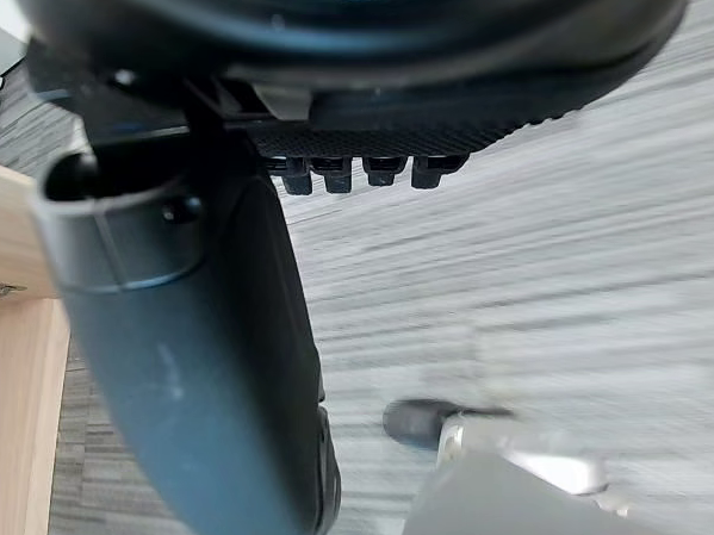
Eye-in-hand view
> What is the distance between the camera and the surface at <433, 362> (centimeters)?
It's 57.1 cm away.
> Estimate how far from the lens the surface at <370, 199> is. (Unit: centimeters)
Around 68.7 cm.
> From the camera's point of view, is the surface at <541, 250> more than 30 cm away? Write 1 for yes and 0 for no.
1
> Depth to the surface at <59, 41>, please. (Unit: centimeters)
Maybe 4.6 cm.
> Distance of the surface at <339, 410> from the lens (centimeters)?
I'd estimate 62.1 cm.
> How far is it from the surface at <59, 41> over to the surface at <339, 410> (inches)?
About 25.1 in, straight-line.
